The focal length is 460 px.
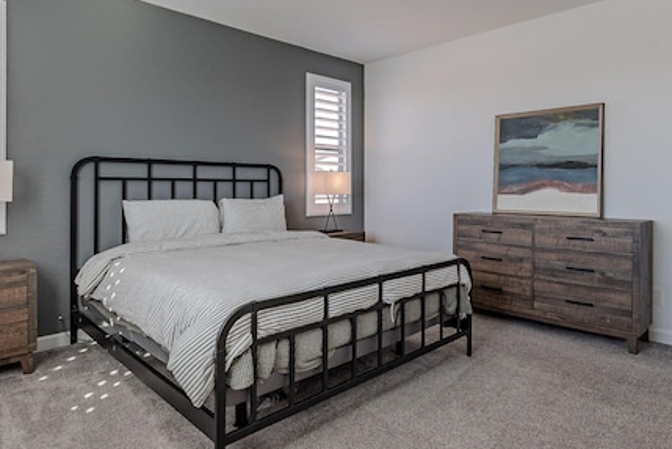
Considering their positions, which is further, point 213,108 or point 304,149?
point 304,149

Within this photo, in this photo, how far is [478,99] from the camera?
4553mm

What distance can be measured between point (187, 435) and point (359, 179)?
3945mm

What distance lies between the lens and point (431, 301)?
9.70 ft

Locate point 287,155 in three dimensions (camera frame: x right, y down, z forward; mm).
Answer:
(-530, -773, 4968)

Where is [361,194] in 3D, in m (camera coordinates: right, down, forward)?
(0.33, -0.40, 5.81)

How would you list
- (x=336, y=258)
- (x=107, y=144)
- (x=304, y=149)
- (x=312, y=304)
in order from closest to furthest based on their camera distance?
(x=312, y=304), (x=336, y=258), (x=107, y=144), (x=304, y=149)

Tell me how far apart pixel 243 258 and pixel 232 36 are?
2.56 meters

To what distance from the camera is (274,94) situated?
4787 mm

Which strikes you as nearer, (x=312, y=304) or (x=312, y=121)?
(x=312, y=304)

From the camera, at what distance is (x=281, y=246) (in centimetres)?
354

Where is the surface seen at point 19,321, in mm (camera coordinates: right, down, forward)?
(-1966, 588, 2975)

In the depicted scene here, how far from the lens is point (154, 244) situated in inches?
131

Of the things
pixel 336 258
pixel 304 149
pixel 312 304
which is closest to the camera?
pixel 312 304

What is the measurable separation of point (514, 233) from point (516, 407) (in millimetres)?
1701

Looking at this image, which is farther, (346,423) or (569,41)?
(569,41)

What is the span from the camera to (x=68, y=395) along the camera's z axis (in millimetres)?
2767

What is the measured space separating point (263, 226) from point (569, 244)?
2589 mm

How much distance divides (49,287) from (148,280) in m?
1.45

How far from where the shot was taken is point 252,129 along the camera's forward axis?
4638 millimetres

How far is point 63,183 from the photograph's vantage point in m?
3.51

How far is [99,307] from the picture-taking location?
314 cm

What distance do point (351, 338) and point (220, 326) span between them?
77 cm
